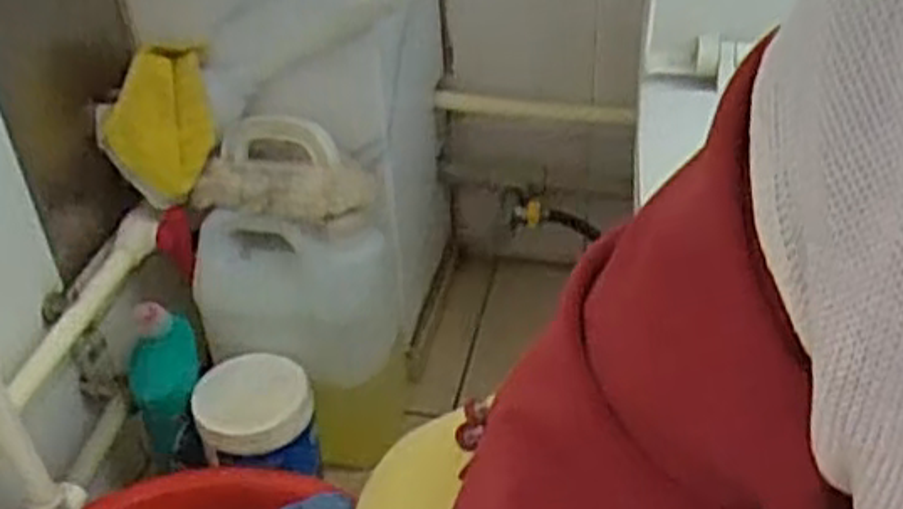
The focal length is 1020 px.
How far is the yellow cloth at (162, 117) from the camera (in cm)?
88.0
